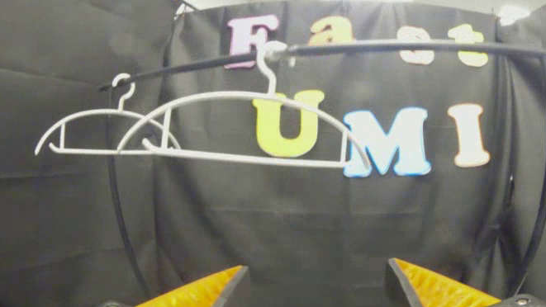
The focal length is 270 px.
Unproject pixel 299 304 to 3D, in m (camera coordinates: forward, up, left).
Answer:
(1.075, -0.826, -0.091)

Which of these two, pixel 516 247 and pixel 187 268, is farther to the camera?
pixel 187 268

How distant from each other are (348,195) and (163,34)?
4.910 ft

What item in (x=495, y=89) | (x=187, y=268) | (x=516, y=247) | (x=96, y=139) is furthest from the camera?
(x=187, y=268)

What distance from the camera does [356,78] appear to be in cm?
104.2

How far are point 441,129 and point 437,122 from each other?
0.04 m

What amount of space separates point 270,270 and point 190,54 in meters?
1.35

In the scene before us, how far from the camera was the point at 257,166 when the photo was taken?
3.797ft

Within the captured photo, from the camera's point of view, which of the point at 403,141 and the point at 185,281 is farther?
the point at 185,281

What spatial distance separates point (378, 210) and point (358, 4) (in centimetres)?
115.0

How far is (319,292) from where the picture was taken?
41.36 inches

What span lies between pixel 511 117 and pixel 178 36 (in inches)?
72.57

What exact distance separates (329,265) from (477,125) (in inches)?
37.41

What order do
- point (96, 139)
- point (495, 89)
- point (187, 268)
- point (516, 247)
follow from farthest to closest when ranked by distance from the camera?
point (187, 268), point (96, 139), point (495, 89), point (516, 247)

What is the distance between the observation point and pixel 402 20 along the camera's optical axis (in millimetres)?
1013

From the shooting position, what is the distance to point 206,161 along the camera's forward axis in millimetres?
1217

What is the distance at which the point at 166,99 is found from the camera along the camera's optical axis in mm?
1333

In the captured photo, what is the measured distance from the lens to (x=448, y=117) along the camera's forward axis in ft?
3.00

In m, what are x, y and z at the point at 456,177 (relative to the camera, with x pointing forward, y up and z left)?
(0.900, -0.131, -0.752)

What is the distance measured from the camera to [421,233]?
37.05 inches

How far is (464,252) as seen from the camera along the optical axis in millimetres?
886

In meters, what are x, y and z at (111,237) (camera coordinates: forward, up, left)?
(1.036, -0.461, 0.794)

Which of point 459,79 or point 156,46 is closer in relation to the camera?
point 459,79
